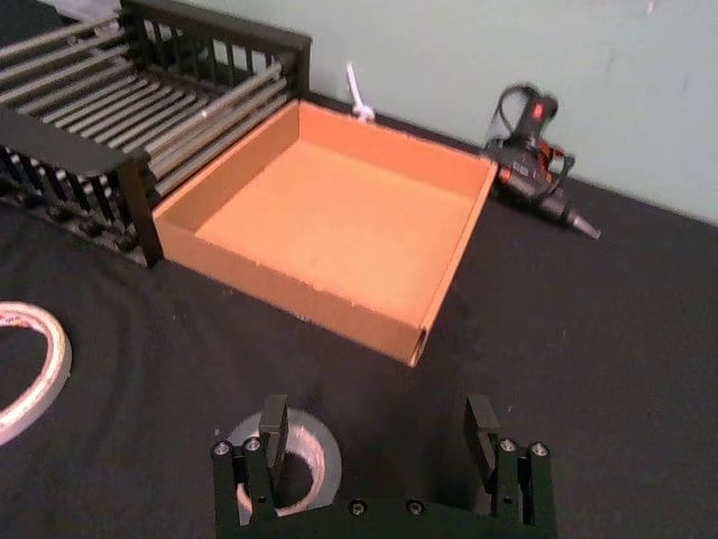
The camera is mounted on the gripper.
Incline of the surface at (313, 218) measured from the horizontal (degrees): 0 degrees
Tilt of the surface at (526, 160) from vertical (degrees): 68 degrees
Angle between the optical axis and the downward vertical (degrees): 44 degrees
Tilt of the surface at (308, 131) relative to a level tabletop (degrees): 84 degrees
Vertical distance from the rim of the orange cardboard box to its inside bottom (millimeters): 38 millimetres
